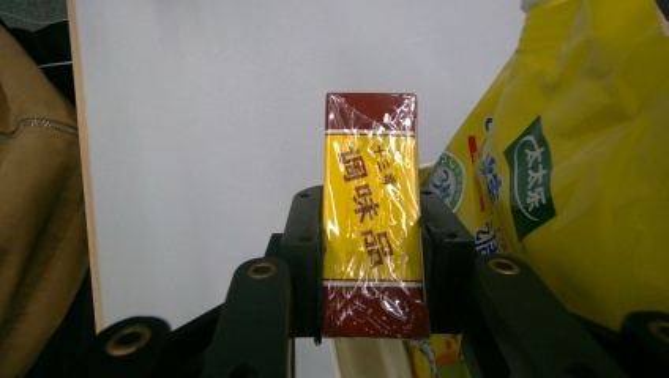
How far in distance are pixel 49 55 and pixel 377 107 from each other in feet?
1.419

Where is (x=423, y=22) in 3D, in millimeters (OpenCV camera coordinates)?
(85, -159, 322)

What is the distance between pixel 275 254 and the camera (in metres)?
0.082

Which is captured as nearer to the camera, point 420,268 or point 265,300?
point 265,300

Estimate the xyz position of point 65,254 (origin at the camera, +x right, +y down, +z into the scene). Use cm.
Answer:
(-22.9, 5.5, 29.0)

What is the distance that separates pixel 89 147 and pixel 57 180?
0.049 m

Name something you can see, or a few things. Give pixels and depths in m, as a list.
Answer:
- yellow bag (583, 158): 0.078 m

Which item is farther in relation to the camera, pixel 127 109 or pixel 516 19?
pixel 516 19

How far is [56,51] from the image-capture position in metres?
0.368

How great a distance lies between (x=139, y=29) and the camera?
0.991 feet

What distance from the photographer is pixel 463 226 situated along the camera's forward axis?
8.1cm

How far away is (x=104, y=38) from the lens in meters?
0.297

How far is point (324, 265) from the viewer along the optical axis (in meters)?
0.084

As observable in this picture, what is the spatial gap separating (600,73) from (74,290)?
37.5cm

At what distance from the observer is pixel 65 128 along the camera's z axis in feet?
0.981

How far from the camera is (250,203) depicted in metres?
0.264

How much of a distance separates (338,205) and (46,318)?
33.2 centimetres

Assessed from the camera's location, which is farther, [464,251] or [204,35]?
[204,35]
